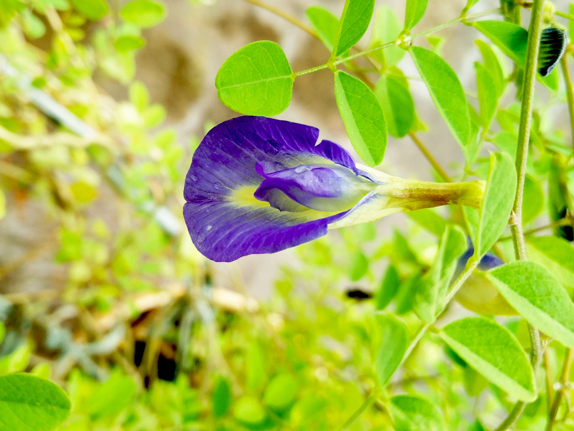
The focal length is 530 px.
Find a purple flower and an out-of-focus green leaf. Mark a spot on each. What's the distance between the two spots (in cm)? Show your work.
Purple flower: pixel (291, 189), depth ≈ 9.5 cm
Out-of-focus green leaf: pixel (495, 202), depth ≈ 8.5 cm
Difference in the image plane ≈ 3.2 cm
Depth difference = 9.5 - 8.5 = 1.0 cm
Total distance = √(difference in the image plane² + depth difference²) = √(3.2² + 1.0²) = 3.4 cm
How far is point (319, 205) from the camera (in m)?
0.099
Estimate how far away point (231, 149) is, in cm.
9.9
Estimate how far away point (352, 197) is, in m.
0.101
